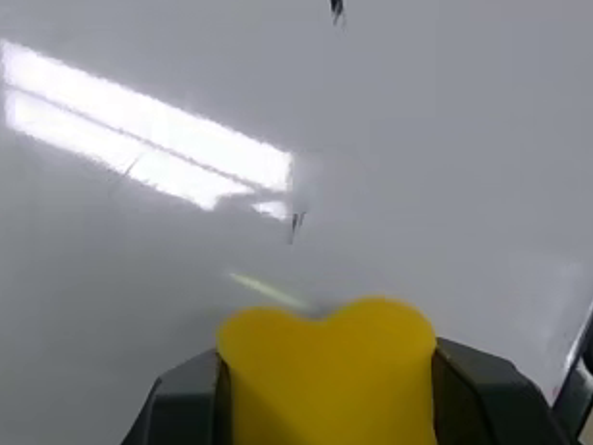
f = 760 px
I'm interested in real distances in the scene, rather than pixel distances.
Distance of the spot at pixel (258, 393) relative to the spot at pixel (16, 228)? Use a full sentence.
The spot at pixel (16, 228) and the spot at pixel (258, 393) sit about 2.5 in from each other.
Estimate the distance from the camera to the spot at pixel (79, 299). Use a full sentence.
In this image, the depth of the spot at pixel (79, 299) is roughly 5.1 in.
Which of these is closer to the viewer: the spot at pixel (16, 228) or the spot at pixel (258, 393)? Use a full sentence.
Of the spot at pixel (16, 228) and the spot at pixel (258, 393), the camera is closer to the spot at pixel (258, 393).
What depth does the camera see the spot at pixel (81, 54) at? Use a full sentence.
The spot at pixel (81, 54) lies at roughly 5.4 in from the camera.
